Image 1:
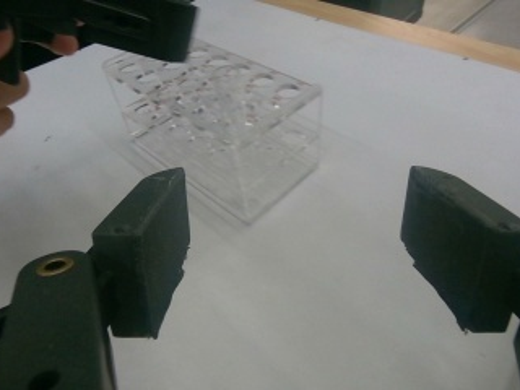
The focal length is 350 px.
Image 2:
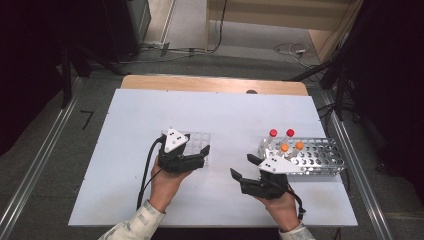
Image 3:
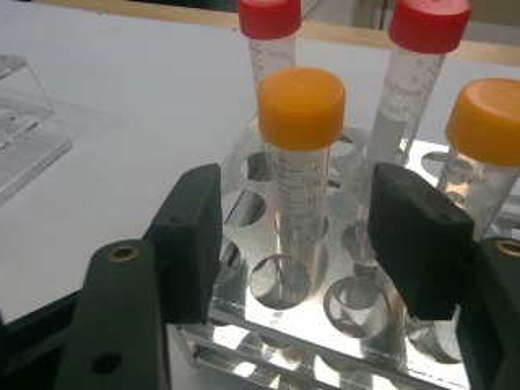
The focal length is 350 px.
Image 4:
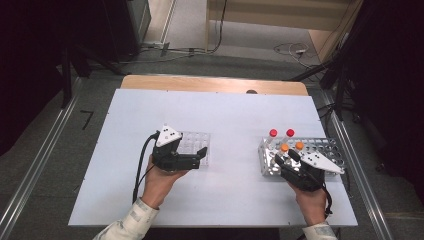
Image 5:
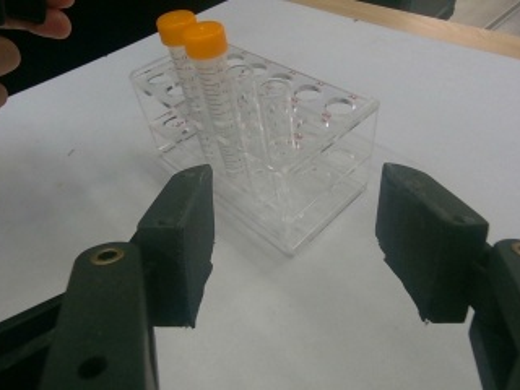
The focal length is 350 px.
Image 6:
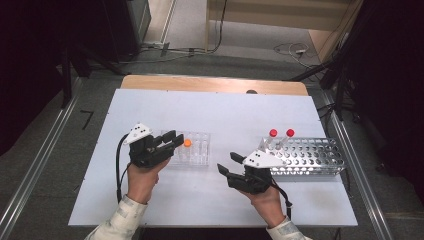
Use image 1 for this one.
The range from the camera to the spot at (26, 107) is 0.380 m.
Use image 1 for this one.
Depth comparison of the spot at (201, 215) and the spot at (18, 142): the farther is the spot at (18, 142).
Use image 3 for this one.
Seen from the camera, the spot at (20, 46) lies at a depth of 0.418 m.
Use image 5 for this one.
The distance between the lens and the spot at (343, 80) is 0.352 m.
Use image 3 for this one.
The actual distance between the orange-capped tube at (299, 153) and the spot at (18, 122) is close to 0.257 m.
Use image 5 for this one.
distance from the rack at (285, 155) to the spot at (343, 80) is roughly 0.208 m
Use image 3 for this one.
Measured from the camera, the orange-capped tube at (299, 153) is 0.074 m away.
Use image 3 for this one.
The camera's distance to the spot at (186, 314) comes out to 0.077 m.
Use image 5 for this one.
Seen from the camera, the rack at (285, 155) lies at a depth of 0.181 m.
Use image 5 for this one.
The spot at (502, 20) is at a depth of 1.911 m.
